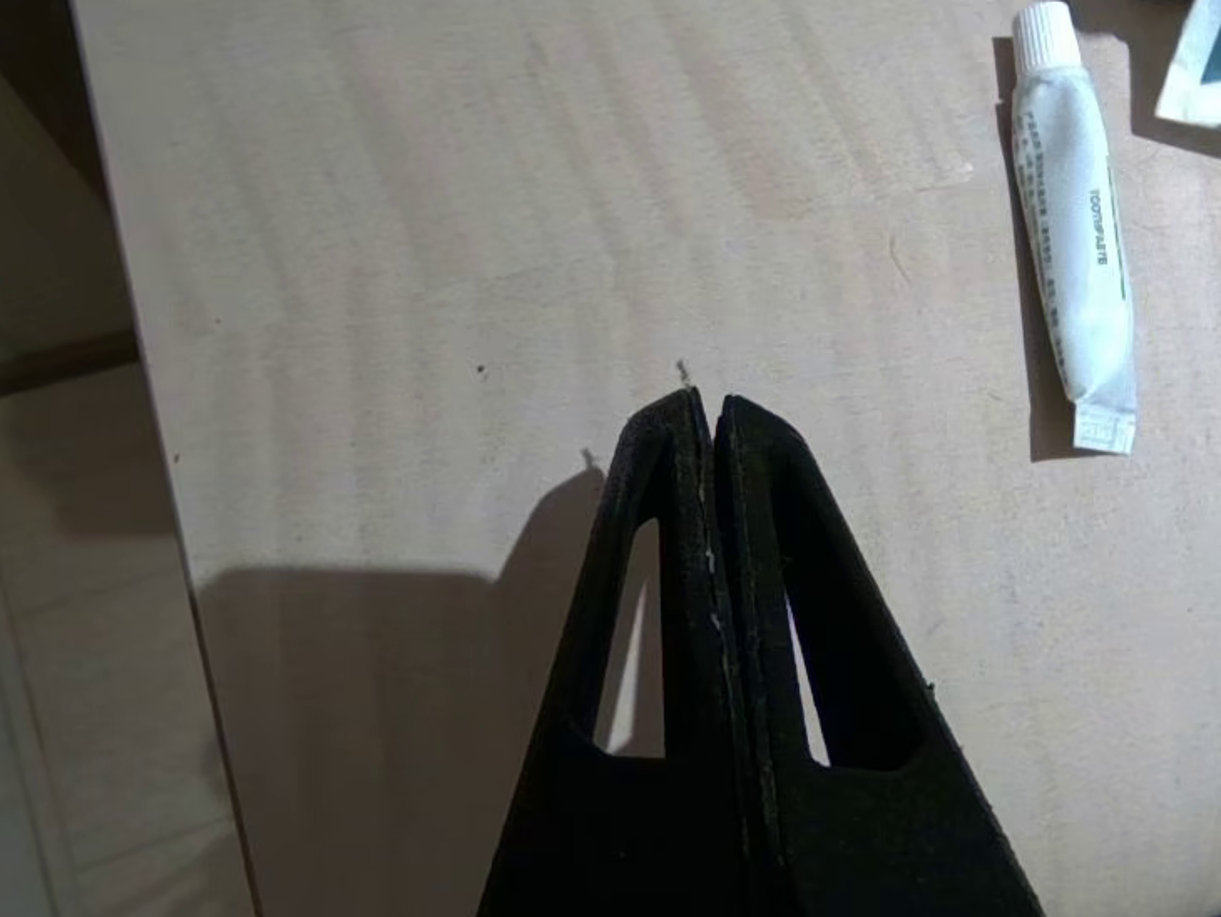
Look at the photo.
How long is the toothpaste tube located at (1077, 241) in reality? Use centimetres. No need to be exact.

Estimated 8 cm.

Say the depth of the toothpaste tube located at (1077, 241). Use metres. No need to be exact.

Estimated at 0.17 m.

